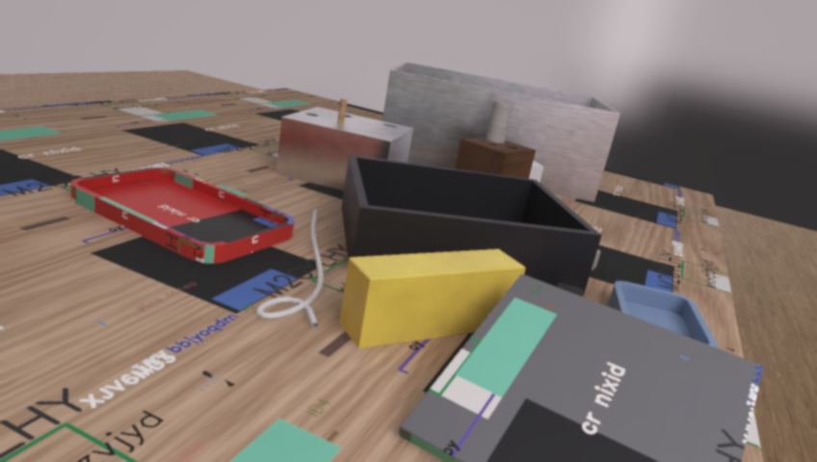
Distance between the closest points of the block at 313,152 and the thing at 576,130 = 7 centimetres
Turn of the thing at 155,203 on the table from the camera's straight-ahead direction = 63 degrees
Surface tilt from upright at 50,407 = 90 degrees
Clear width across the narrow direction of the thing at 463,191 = 15 centimetres
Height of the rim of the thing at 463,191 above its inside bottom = 5 centimetres
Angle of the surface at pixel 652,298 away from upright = 0 degrees
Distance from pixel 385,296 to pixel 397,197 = 26 centimetres
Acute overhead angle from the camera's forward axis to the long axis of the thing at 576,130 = 88 degrees
